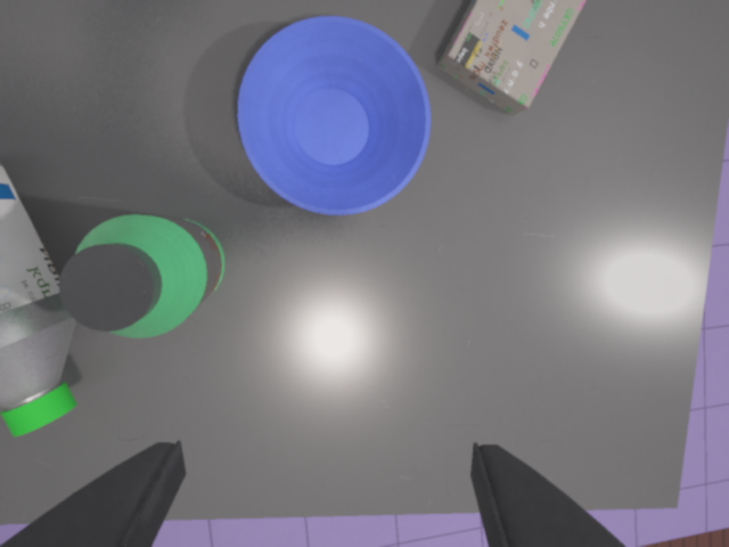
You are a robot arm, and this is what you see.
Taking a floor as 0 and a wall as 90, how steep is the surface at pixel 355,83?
~42°

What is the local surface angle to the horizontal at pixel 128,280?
~0°

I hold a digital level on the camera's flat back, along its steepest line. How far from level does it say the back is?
~11°

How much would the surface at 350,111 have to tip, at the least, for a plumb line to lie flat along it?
~90°

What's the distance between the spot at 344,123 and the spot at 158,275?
~0.158 m

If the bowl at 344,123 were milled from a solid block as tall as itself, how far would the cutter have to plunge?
~0.026 m

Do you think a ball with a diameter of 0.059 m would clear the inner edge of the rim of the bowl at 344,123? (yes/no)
yes

